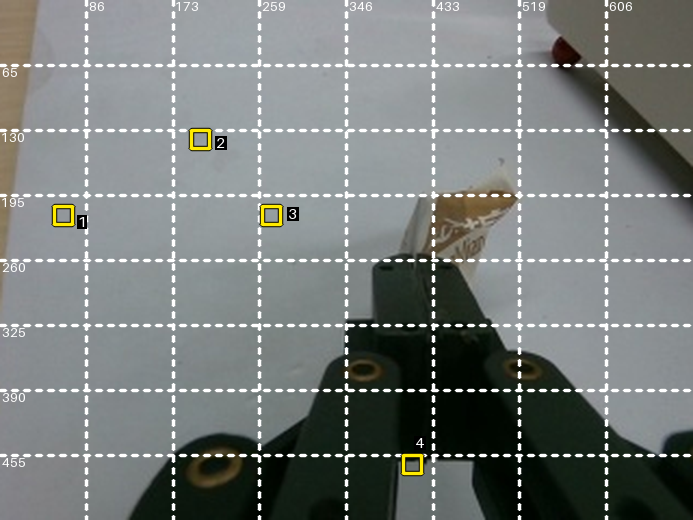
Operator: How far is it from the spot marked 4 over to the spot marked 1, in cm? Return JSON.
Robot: {"value_cm": 13.4}
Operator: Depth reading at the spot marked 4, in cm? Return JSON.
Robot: {"value_cm": 11.6}
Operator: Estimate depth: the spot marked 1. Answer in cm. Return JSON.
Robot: {"value_cm": 15.8}
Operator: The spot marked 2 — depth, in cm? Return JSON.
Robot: {"value_cm": 18.8}
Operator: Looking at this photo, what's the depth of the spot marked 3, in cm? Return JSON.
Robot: {"value_cm": 16.7}
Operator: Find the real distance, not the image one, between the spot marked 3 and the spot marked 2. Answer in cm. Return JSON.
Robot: {"value_cm": 4.9}
